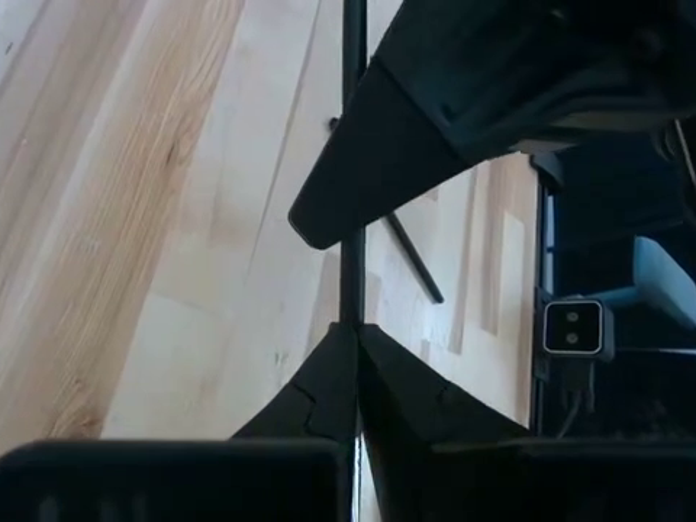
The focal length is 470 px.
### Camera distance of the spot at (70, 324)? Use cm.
17.0 cm

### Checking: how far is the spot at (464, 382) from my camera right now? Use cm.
33.3 cm

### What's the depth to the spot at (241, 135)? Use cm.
23.6 cm

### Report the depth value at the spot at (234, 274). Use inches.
8.7 in

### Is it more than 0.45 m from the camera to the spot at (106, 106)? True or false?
false

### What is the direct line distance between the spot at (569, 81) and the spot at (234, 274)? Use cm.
17.0 cm

